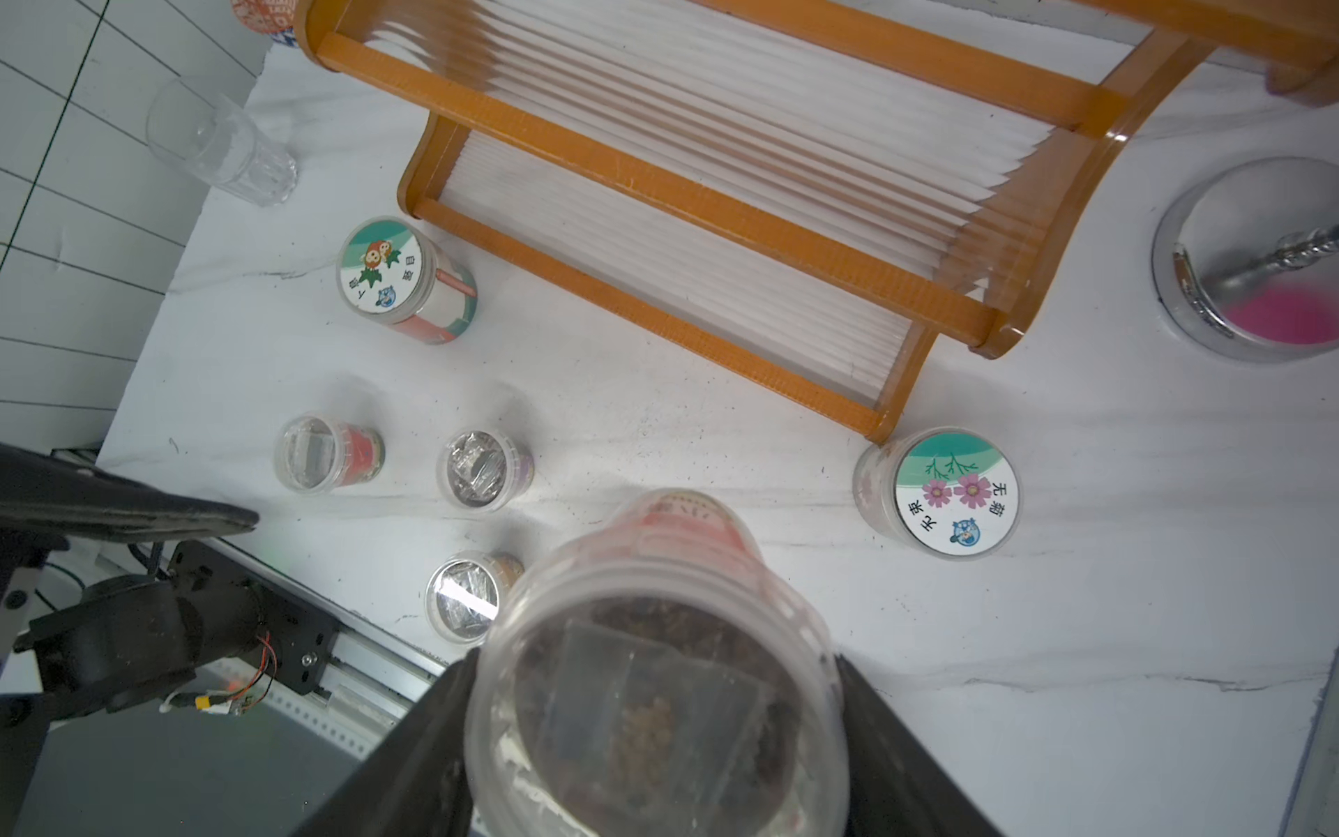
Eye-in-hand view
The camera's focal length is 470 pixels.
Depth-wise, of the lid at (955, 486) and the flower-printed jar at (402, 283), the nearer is the lid.
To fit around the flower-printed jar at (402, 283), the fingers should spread 0.076 metres.
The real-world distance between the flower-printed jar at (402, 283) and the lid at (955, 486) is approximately 0.443 metres.
